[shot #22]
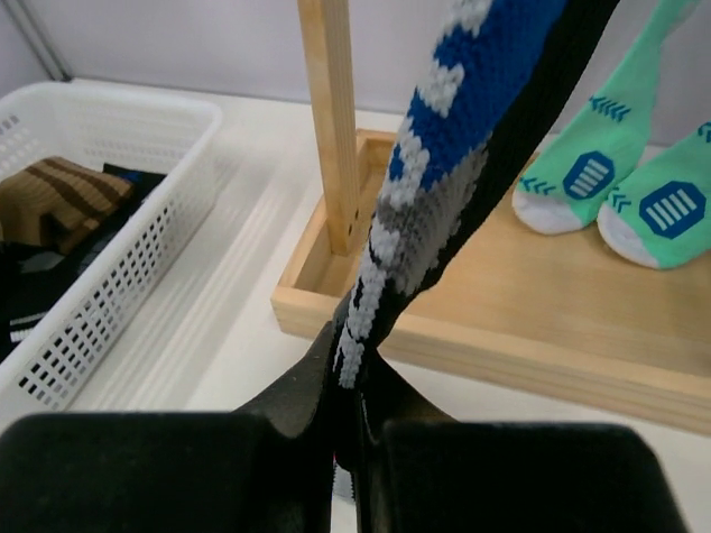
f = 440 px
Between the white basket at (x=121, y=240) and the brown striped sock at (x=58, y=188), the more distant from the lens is the brown striped sock.
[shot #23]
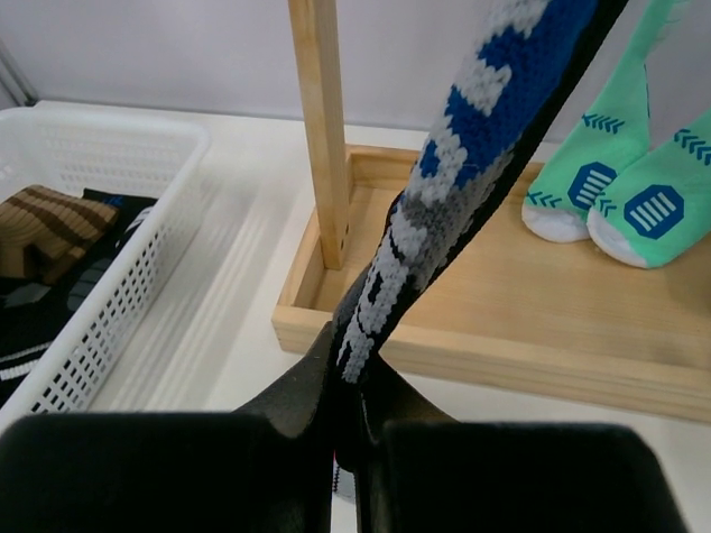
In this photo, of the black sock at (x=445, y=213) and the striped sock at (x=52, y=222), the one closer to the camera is the black sock.
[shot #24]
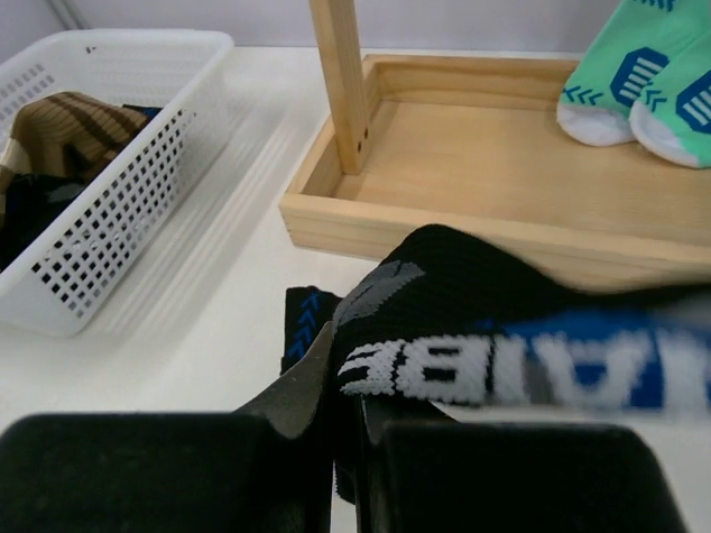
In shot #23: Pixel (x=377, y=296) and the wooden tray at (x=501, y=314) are 34 cm apart.
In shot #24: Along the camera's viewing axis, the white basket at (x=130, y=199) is 36 cm out.
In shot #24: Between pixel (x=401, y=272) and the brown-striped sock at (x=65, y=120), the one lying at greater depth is the brown-striped sock at (x=65, y=120).
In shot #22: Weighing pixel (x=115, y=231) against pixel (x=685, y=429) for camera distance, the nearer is pixel (x=685, y=429).
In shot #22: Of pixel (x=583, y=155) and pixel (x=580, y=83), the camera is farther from pixel (x=580, y=83).
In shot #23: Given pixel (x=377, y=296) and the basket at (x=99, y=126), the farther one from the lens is the basket at (x=99, y=126).
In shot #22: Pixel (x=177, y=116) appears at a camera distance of 45 cm.
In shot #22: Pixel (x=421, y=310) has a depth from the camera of 39 cm.
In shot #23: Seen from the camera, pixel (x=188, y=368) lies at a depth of 38 cm.
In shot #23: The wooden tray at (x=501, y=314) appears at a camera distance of 39 cm.
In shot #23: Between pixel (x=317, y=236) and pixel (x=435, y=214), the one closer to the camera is pixel (x=435, y=214).
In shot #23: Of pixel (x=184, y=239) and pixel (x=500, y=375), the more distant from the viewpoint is pixel (x=184, y=239).
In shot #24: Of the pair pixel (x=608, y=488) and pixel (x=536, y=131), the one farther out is pixel (x=536, y=131).
